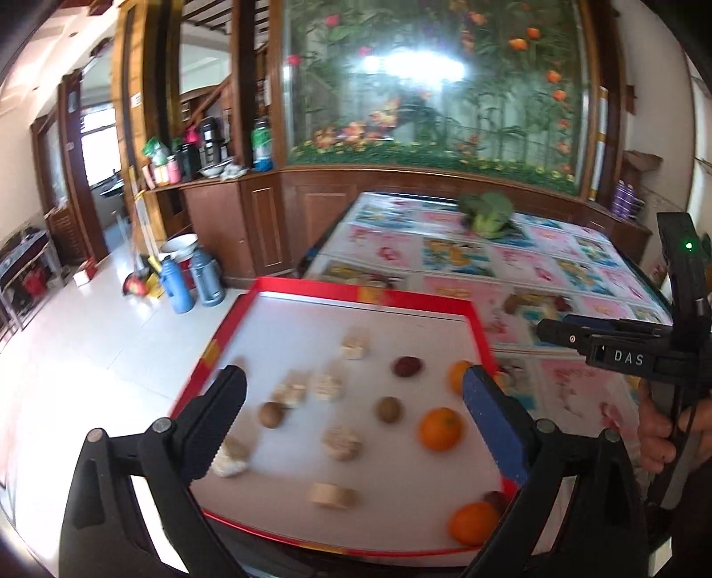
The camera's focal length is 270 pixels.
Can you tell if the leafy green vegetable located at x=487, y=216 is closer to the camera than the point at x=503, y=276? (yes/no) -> no
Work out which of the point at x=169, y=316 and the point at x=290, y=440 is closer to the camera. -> the point at x=290, y=440
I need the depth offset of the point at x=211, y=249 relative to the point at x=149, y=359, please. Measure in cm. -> 37.4 cm
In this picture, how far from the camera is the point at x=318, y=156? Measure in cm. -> 131.9 cm
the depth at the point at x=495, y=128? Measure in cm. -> 110.3 cm
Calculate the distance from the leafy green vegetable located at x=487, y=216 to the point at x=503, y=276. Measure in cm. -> 16.1 cm
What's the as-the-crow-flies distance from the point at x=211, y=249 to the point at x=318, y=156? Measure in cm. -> 86.1 cm
